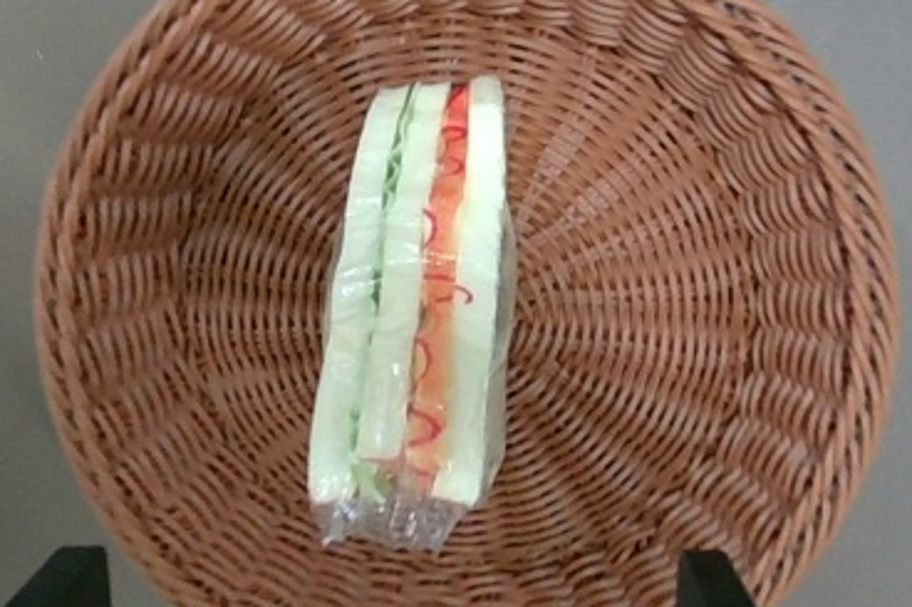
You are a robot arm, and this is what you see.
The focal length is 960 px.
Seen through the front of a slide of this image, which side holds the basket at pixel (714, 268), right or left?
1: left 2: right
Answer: 2
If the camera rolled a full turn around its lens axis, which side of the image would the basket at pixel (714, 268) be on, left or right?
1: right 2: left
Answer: 1
